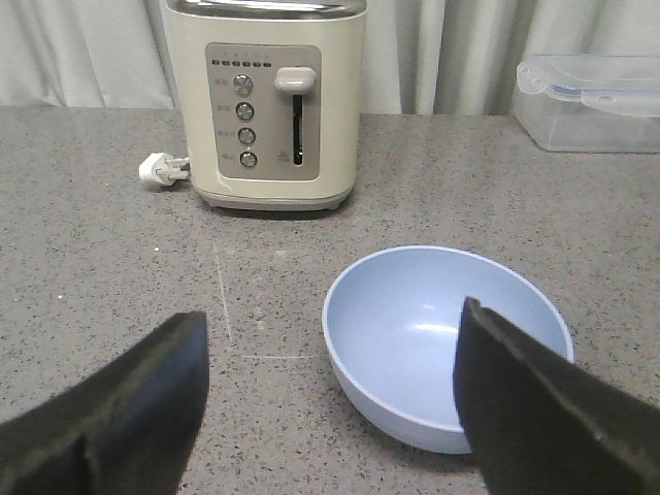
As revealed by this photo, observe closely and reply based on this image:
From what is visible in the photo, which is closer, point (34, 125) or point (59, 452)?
point (59, 452)

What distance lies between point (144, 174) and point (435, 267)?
28.6 cm

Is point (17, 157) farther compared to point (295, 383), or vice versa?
point (17, 157)

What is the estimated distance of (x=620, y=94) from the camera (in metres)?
0.52

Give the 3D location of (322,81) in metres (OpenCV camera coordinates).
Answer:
(-0.006, -0.105, 0.374)

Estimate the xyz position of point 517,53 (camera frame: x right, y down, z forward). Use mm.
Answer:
(236, -218, 647)

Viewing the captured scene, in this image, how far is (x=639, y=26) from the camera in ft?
2.04

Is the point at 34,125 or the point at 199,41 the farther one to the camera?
the point at 34,125

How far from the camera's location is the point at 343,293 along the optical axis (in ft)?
1.01

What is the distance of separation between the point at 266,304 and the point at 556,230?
264 millimetres

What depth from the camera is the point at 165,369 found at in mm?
84

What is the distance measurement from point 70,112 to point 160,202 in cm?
26.1

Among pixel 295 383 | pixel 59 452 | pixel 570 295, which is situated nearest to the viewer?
pixel 59 452

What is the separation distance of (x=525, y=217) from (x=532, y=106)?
183mm

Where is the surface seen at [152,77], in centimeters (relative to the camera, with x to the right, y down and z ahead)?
(-22.2, -18.2, 63.1)

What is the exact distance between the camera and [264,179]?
1.381ft

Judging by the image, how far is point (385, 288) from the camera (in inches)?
13.17

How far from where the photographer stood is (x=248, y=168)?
0.42 metres

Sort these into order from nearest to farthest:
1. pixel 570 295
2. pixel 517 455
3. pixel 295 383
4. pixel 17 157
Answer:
1. pixel 517 455
2. pixel 295 383
3. pixel 570 295
4. pixel 17 157

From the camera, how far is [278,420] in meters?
0.29

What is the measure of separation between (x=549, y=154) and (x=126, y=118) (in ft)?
1.65

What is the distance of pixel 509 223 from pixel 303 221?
186 mm

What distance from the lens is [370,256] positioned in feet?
1.06
